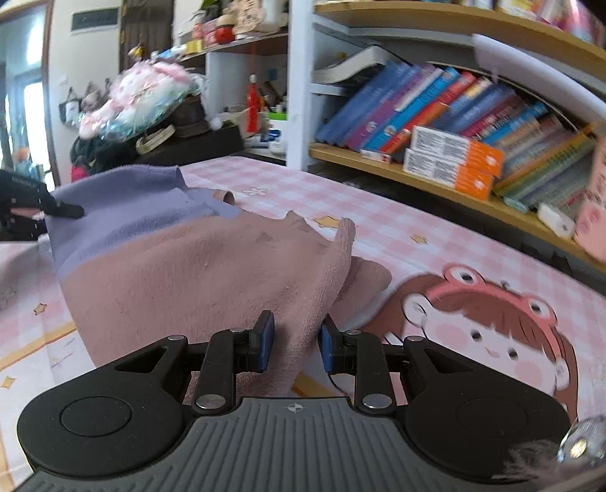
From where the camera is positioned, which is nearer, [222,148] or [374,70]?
[374,70]

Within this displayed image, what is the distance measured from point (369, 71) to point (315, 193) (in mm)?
269

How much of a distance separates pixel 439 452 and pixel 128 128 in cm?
70.6

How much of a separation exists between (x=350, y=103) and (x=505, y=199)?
34.3cm

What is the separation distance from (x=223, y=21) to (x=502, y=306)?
86.4 centimetres

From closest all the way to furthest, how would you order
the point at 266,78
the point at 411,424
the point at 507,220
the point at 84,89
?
the point at 411,424, the point at 507,220, the point at 266,78, the point at 84,89

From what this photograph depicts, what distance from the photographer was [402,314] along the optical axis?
0.678ft

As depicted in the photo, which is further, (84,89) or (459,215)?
(84,89)

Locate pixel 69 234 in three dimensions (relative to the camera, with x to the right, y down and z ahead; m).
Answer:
(-0.256, -0.020, 0.251)

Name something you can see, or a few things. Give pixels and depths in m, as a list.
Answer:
- white shelf post [299, 83]: 0.457 m
- bookshelf [455, 125]: 0.383 m

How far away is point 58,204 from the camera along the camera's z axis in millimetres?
247

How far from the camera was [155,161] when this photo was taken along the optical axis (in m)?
0.540

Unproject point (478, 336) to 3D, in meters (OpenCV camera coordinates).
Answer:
(0.147, 0.067, 0.182)

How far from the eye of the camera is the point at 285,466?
0.040 metres

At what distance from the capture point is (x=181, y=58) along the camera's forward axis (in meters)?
0.761

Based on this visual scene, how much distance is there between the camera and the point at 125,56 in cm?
166.2

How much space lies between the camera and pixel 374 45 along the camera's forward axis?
1.234 feet

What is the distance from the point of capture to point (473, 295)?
0.226 m
